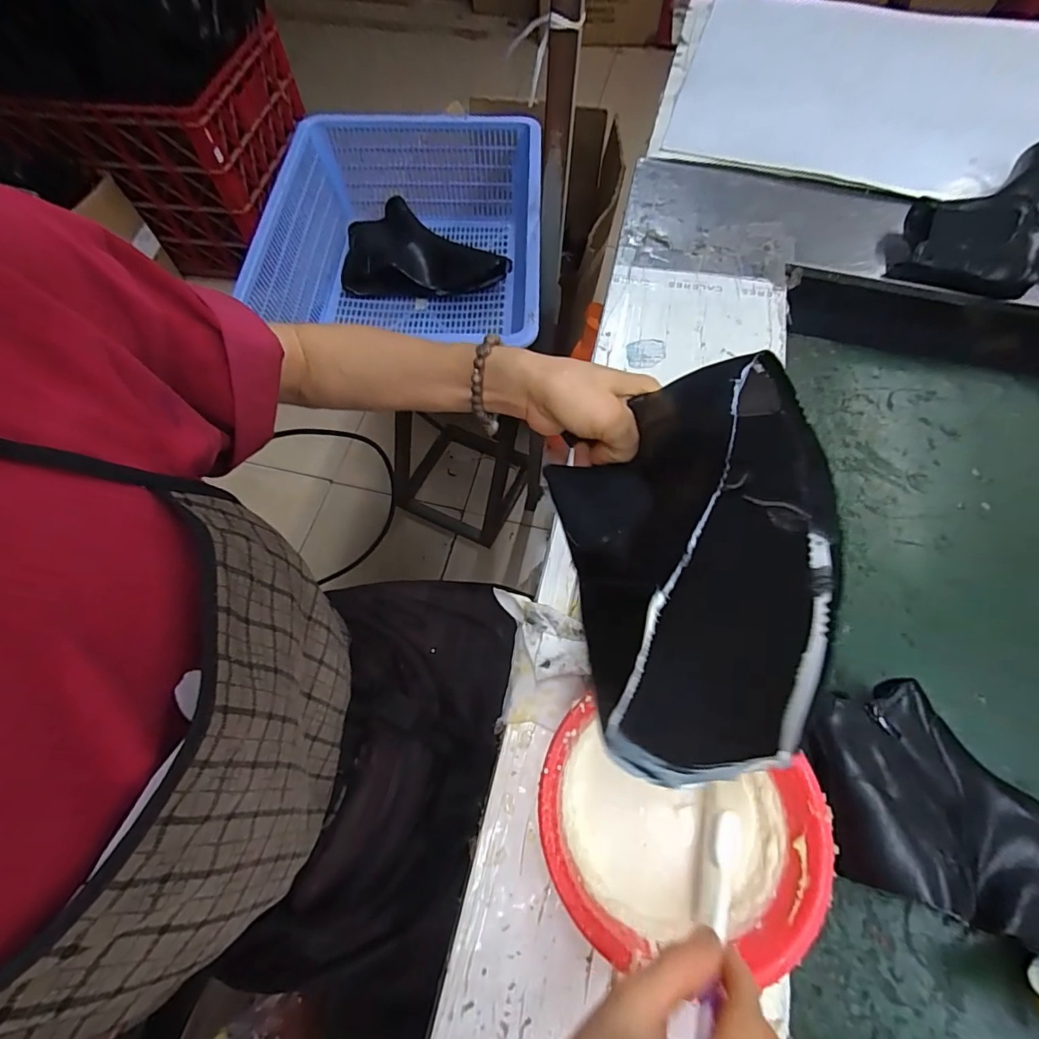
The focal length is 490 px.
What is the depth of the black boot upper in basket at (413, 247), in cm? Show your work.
Endpoints: (343, 262), (510, 261)
True span ≈ 27.0 cm
Span in pixels = √((510 − 343)² + (262 − 261)²) = 167 px
Depth = focal length × true span ÷ span in pixels = 490 × 27.0 ÷ 167 = 79.2 cm
